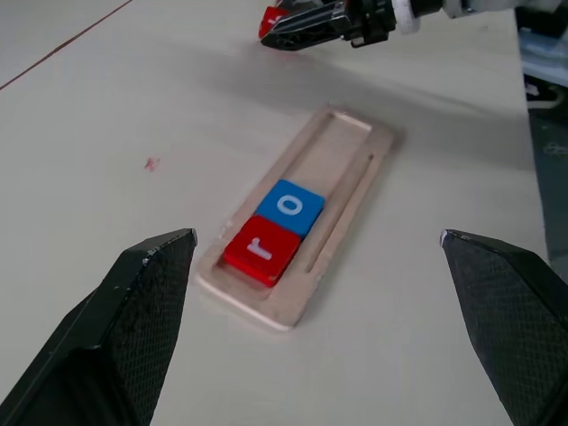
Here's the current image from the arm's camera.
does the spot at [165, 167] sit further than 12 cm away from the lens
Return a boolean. True
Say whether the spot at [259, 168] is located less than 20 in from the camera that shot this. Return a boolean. True
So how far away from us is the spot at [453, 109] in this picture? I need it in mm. 287
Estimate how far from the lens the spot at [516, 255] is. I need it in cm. 7.6
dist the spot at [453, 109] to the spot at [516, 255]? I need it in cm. 24.7
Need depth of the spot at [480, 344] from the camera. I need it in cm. 8.1
